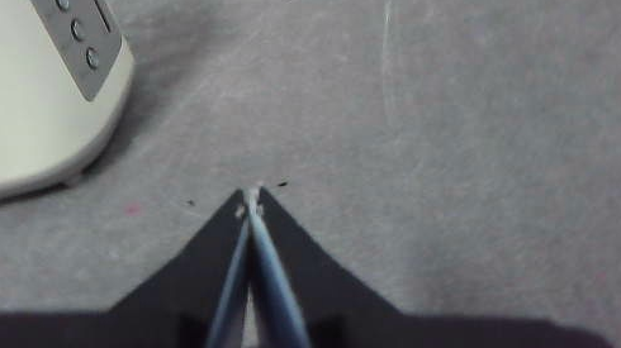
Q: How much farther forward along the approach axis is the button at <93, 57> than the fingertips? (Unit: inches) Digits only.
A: 9.6
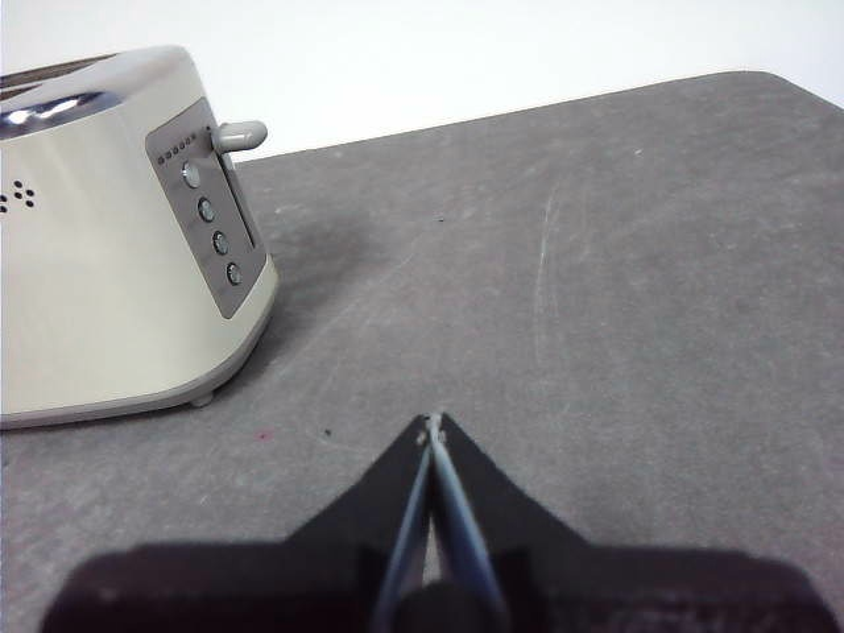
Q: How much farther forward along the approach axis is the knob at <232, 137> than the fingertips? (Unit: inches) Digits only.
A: 9.8
